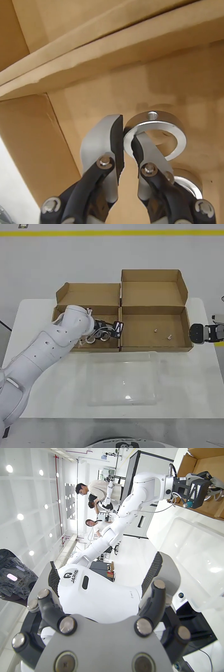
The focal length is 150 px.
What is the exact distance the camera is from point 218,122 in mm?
113

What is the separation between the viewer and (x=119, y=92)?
15.1 centimetres

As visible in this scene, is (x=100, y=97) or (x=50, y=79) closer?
(x=50, y=79)

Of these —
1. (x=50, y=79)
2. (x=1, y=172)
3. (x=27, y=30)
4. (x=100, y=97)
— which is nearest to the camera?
(x=50, y=79)

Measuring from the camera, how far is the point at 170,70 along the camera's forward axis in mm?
122

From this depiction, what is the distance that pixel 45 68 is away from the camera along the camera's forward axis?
0.098 m

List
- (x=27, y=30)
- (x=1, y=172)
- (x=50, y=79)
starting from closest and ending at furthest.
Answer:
1. (x=50, y=79)
2. (x=27, y=30)
3. (x=1, y=172)

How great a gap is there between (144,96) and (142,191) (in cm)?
8.3

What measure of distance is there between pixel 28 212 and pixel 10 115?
9.394 ft

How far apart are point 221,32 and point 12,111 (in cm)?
19.5

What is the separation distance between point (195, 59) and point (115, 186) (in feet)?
0.347

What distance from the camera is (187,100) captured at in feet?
0.397

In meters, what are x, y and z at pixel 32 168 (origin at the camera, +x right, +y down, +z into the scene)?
(-0.095, 0.067, 0.182)

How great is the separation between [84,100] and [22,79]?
7.1 centimetres

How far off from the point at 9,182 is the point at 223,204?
2.727 m

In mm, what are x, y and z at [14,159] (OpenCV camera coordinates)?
(-108, 52, 170)

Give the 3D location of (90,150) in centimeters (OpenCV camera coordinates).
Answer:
(-1.3, 2.4, 9.4)

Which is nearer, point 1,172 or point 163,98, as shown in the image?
point 163,98

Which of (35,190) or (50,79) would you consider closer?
(50,79)

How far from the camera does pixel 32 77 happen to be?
0.350 feet

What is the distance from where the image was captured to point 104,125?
0.104 meters

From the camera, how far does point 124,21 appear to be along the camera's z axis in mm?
68

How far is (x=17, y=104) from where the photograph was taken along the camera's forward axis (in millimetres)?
177
